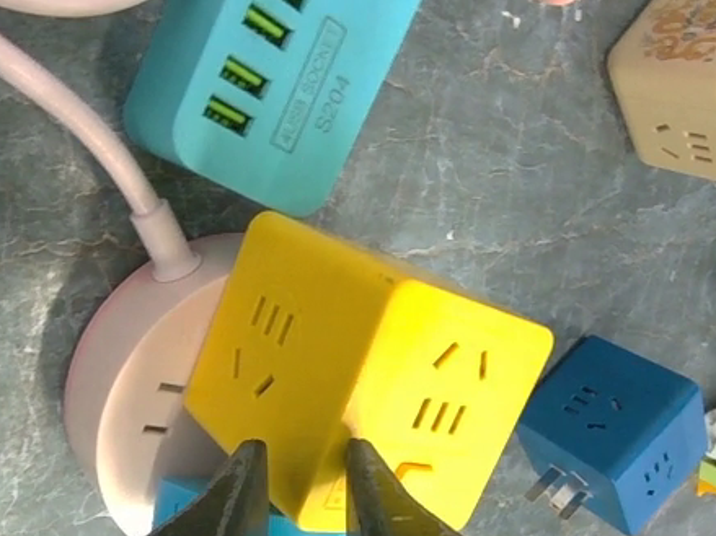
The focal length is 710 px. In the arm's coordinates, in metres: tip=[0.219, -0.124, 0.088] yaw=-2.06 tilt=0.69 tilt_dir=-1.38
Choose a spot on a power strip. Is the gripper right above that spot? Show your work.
Power strip: pixel (274, 46)
Where the gripper would land: (300, 452)
Offset right in the picture ≈ 0.024 m, after correcting for the viewing angle (in raw pixels, the point is left of the landing spot)
Offset up in the picture ≈ 0.076 m
Picture right, in the arm's axes = (cos(yaw), sin(yaw)) = (cos(-2.06), sin(-2.06)) = (-0.470, -0.883)
Picture up, in the arm's axes = (-sin(yaw), cos(yaw)) = (0.883, -0.470)
Move = offset right × picture right + offset up × picture up = 0.024 × (-0.470, -0.883) + 0.076 × (0.883, -0.470) = (0.056, -0.057) m
New position = tip + move = (0.219, -0.124) + (0.056, -0.057) = (0.275, -0.181) m
Length of the move = √(0.056² + (-0.057)²) = 0.080 m
Lined up (within 0.02 m)? 0.080 ≥ 0.02, so no
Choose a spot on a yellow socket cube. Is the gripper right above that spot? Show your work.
Yellow socket cube: pixel (351, 349)
Where the gripper would land: (300, 452)
Offset right in the picture ≈ 0.011 m
Offset up in the picture ≈ 0.022 m
Picture right, in the arm's axes = (cos(yaw), sin(yaw)) = (cos(-2.06), sin(-2.06)) = (-0.470, -0.883)
Picture up, in the arm's axes = (-sin(yaw), cos(yaw)) = (0.883, -0.470)
Move = offset right × picture right + offset up × picture up = 0.011 × (-0.470, -0.883) + 0.022 × (0.883, -0.470) = (0.014, -0.020) m
New position = tip + move = (0.219, -0.124) + (0.014, -0.020) = (0.233, -0.144) m
Length of the move = √(0.014² + (-0.020)²) = 0.024 m
Lined up (within 0.02 m)? 0.024 ≥ 0.02, so no
